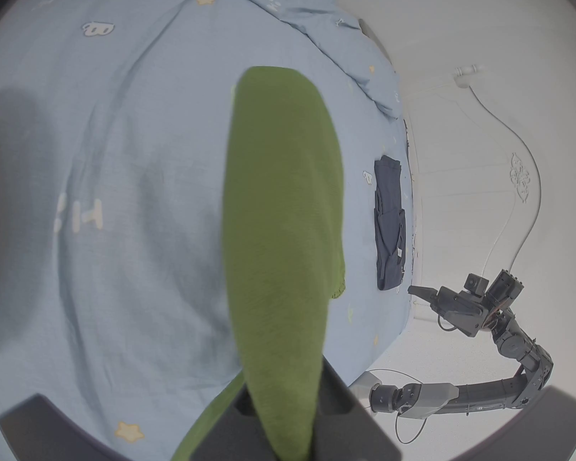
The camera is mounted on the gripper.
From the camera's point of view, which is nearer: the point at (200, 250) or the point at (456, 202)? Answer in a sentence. In the comparison between the point at (200, 250) and the point at (456, 202), the closer to the camera is the point at (200, 250).
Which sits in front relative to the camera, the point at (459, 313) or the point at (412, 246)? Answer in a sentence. Out of the point at (459, 313) and the point at (412, 246), closest to the camera is the point at (459, 313).
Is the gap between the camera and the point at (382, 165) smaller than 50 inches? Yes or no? yes
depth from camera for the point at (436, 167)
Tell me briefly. The depth at the point at (436, 167) is 29.9 inches.
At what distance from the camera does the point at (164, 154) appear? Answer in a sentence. The distance between the lens and the point at (164, 154) is 6.6 inches.
